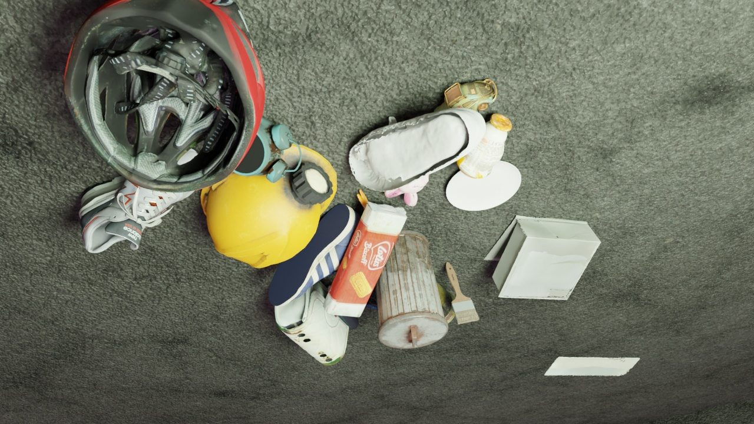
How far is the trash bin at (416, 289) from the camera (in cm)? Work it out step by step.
Edge pixels: (406, 230), (412, 348)
Real span across the line of sight ≈ 22.9 cm
Span in the image = sqrt((412 - 406)^2 + (348 - 230)^2) = 118 px
Focal length ≈ 540 px
Depth = focal length * real span / span in the image = 540 * 22.9 / 118 = 104.8 cm
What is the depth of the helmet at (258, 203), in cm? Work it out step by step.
Edge pixels: (210, 236), (337, 175)
Real span across the line of sight ≈ 23.3 cm
Span in the image = sqrt((337 - 210)^2 + (236 - 175)^2) = 141 px
Depth = focal length * real span / span in the image = 540 * 23.3 / 141 = 89.2 cm
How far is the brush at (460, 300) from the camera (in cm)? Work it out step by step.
Edge pixels: (447, 262), (469, 322)
Real span across the line of sight ≈ 13.4 cm
Span in the image = sqrt((469 - 447)^2 + (322 - 262)^2) = 64 px
Depth = focal length * real span / span in the image = 540 * 13.4 / 64 = 113.1 cm
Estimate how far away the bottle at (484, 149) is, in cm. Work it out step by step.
Edge pixels: (509, 119), (467, 175)
Real span across the line of sight ≈ 11.1 cm
Span in the image = sqrt((509 - 467)^2 + (175 - 119)^2) = 70 px
Depth = focal length * real span / span in the image = 540 * 11.1 / 70 = 85.6 cm
